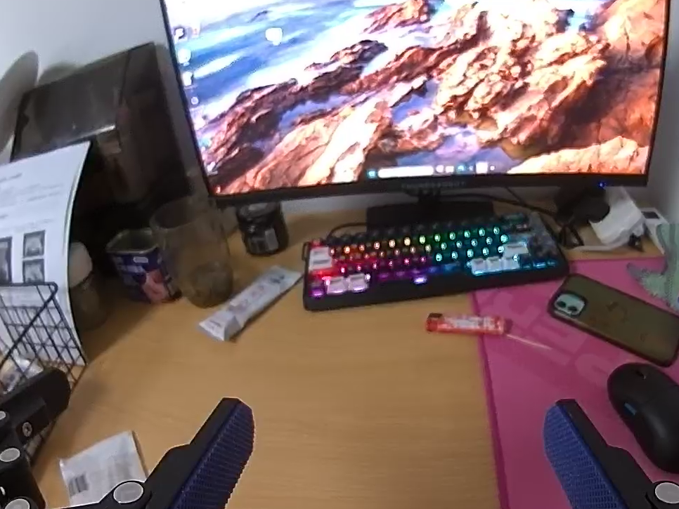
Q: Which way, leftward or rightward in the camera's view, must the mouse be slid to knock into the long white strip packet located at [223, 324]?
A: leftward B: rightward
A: A
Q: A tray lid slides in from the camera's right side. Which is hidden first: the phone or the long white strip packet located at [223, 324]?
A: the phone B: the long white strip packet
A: A
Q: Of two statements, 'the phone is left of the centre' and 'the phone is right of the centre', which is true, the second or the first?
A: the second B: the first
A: A
